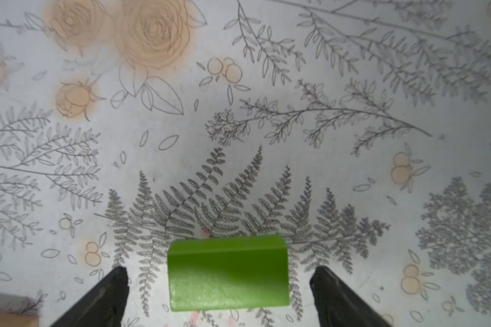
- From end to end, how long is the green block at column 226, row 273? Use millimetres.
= 61
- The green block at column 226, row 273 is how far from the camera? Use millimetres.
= 106
